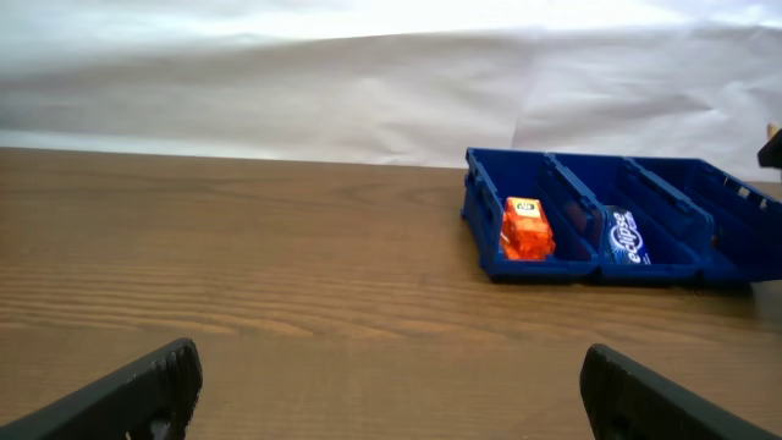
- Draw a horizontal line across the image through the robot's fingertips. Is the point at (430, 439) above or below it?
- below
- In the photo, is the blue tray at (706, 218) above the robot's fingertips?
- yes
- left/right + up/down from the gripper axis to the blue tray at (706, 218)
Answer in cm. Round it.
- right: 28 centimetres; down: 9 centimetres
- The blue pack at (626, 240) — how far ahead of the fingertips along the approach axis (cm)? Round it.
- ~29 centimetres
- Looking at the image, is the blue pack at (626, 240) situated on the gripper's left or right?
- right
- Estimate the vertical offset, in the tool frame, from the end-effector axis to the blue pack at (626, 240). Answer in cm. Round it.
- down: 12 centimetres
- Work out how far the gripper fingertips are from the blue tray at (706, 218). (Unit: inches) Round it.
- ~16 inches
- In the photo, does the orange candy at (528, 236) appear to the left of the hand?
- no
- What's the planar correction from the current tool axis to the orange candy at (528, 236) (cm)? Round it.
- right: 13 centimetres; down: 12 centimetres
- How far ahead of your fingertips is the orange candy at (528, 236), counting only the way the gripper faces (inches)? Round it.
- ~11 inches
